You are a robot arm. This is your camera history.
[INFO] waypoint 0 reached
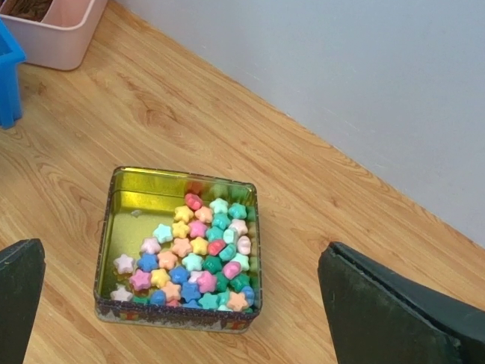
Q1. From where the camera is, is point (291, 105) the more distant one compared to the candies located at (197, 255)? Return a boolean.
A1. true

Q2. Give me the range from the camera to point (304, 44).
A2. 66.8 cm

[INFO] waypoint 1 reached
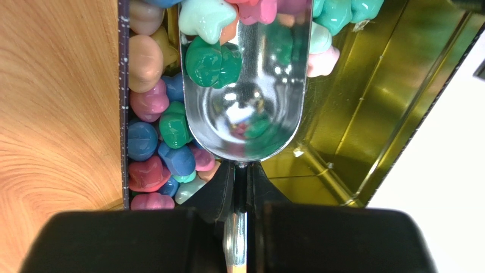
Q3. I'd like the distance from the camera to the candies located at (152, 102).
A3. 13.5 cm

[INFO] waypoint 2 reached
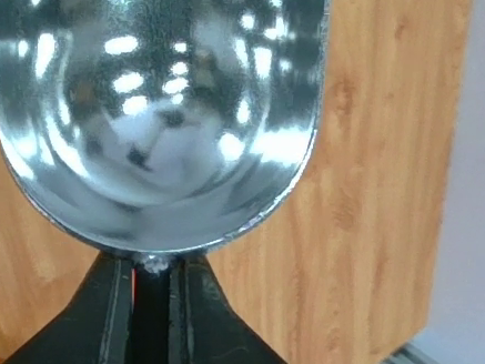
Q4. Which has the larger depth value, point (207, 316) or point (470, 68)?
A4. point (470, 68)

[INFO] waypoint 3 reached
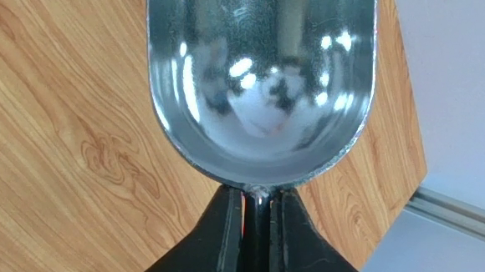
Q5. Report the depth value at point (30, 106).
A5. 31.3 cm

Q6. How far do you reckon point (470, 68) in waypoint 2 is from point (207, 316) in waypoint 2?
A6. 58.8 cm

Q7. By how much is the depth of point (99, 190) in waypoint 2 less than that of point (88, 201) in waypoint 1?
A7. 4.8 cm

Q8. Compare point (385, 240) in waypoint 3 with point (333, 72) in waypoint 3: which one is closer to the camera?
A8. point (333, 72) in waypoint 3

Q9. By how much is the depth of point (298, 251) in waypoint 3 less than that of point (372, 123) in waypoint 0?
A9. 58.5 cm

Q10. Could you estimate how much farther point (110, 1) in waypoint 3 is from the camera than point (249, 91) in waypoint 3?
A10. 21.2 cm

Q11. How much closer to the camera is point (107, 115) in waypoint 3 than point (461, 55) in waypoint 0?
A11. 20.9 cm

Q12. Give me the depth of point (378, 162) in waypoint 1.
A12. 18.7 cm

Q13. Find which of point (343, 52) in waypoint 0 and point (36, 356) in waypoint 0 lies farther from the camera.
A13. point (343, 52) in waypoint 0

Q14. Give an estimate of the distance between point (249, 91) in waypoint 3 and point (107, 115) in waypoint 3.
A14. 25.0 cm

